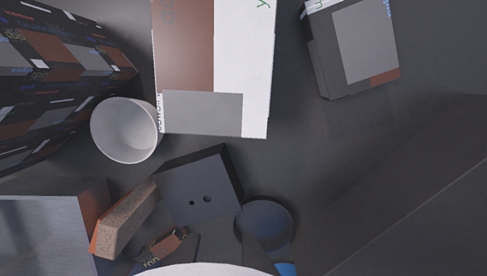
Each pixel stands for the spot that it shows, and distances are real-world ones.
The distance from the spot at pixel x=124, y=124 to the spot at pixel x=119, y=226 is 4.1 inches.
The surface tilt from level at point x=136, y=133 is 0 degrees.
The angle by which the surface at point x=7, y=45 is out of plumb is 0 degrees.
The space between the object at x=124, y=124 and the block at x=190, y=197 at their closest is 0.6 inches.
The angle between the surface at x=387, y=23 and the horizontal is 0 degrees.
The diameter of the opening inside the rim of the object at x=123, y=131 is 2.3 inches.
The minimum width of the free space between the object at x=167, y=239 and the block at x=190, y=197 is 0.9 inches.
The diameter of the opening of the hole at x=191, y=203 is 0.2 inches.
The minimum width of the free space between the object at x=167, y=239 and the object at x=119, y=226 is 1.4 inches.
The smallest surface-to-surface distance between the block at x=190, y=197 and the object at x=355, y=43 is 4.0 inches.
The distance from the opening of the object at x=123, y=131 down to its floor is 1.0 inches.
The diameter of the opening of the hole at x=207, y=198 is 0.3 inches.
